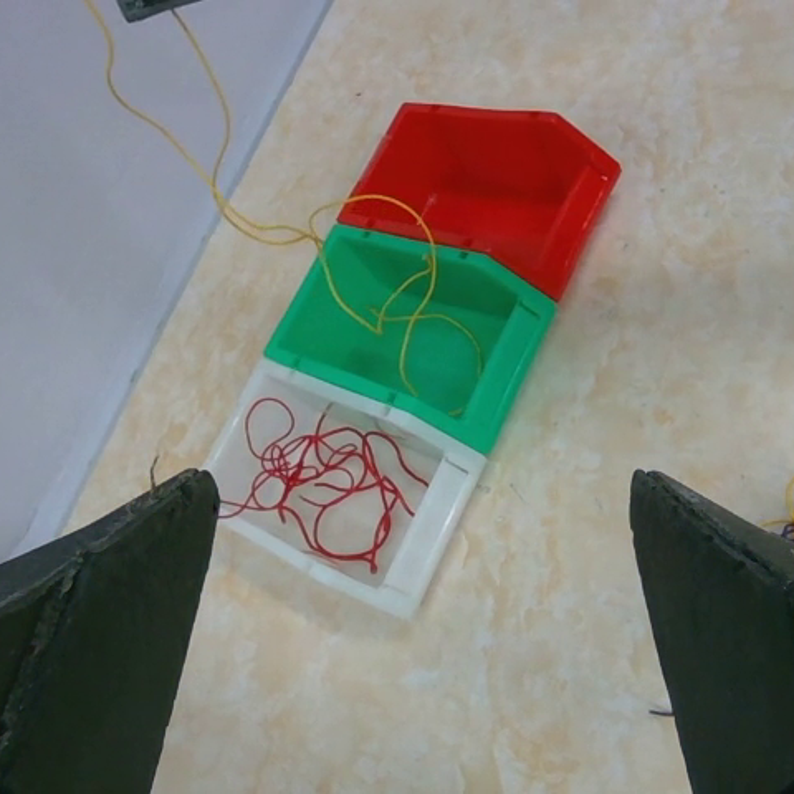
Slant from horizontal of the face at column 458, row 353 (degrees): 1
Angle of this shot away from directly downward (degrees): 35
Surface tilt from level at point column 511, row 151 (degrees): 81
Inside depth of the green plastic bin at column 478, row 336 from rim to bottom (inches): 3
